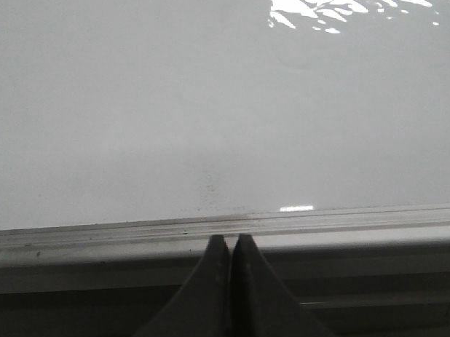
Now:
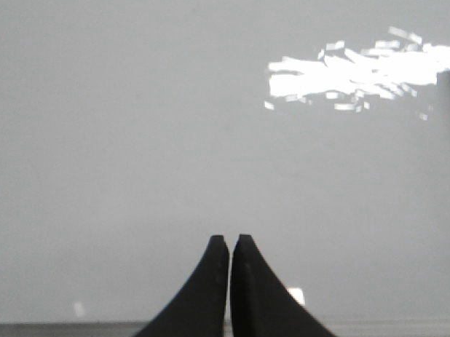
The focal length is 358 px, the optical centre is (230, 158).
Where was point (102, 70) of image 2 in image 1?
out of view
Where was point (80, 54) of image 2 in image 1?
out of view
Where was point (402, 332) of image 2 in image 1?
[417, 219]
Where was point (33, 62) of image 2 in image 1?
out of view
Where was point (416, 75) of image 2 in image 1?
out of view
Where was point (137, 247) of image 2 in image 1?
[130, 148]
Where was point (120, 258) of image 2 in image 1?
[112, 159]
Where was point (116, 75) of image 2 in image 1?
out of view
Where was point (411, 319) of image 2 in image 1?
[428, 207]
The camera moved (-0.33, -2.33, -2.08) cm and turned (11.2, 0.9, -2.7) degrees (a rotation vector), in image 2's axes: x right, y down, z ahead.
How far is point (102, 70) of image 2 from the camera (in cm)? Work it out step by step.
Same point in image 1: out of view, so can't triangulate
Depth ~ 24.9 cm
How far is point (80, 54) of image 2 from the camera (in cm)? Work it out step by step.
Same point in image 1: out of view, so can't triangulate
Depth ~ 25.3 cm
